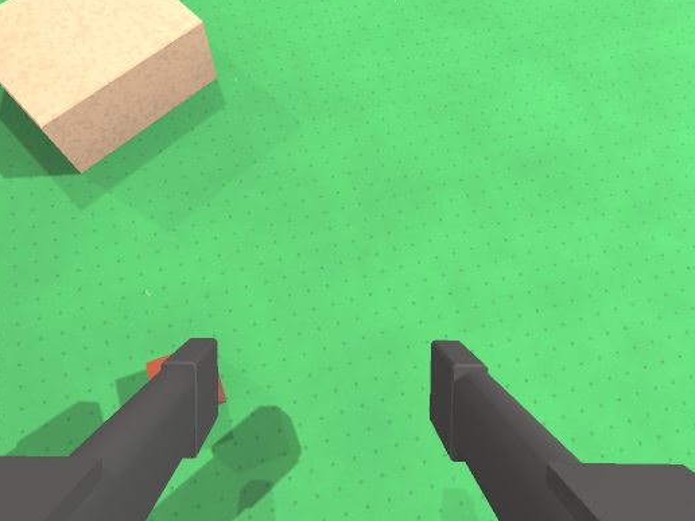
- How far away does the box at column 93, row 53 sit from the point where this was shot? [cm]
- Approximately 20.8 centimetres
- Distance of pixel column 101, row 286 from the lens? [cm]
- Approximately 21.6 centimetres
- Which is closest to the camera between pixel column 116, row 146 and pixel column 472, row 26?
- Pixel column 116, row 146
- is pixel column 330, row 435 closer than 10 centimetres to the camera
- No
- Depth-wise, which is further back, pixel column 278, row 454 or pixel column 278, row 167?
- Pixel column 278, row 167
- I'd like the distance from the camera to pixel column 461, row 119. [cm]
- Approximately 26.8 centimetres
